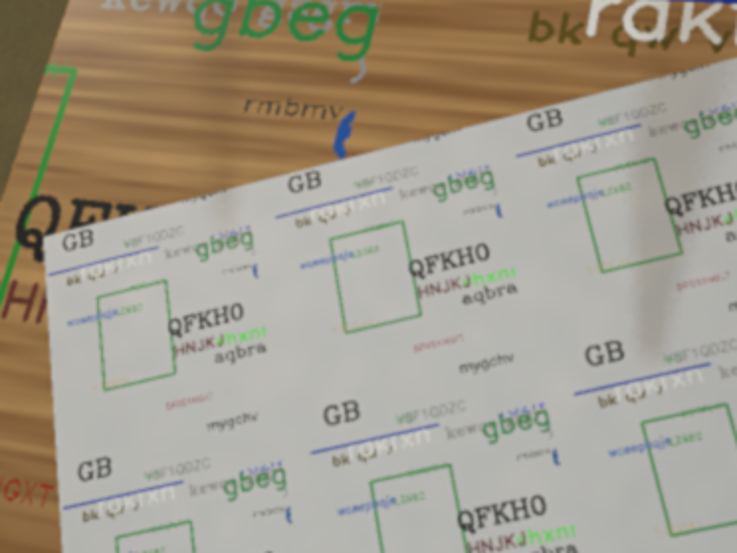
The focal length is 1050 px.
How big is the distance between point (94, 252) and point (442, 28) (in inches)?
4.49

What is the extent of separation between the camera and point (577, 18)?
0.939 ft

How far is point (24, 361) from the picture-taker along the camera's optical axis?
28.5 centimetres

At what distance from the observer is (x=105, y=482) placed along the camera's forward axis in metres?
0.267

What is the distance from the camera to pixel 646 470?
0.238 meters

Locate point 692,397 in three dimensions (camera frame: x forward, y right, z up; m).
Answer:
(0.241, 0.075, -0.028)

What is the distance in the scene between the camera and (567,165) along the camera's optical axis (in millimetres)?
271

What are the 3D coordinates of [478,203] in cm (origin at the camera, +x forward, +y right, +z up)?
(27.2, 2.8, 1.9)

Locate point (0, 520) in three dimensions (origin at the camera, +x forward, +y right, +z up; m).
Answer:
(0.270, -0.094, -0.063)

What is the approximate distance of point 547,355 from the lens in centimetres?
25.3

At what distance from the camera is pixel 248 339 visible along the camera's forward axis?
10.73 inches

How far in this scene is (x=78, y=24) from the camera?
32.4 centimetres

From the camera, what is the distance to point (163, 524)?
0.850ft

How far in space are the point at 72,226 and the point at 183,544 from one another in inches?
3.82
